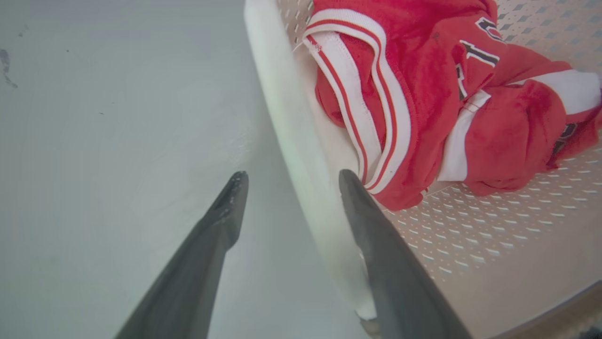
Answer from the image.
So how far away from us is the spot at pixel <392, 199> in this picture? Answer: About 22.9cm.
In three-dimensional space, how far apart are the spot at pixel <395, 204> and the spot at pixel <392, 199>? Answer: About 0.8cm.
what depth is the spot at pixel <409, 223> at Answer: About 21.6cm.
Work out how far the spot at pixel <395, 204> is from the camera's viewpoint. Answer: About 23.2cm.
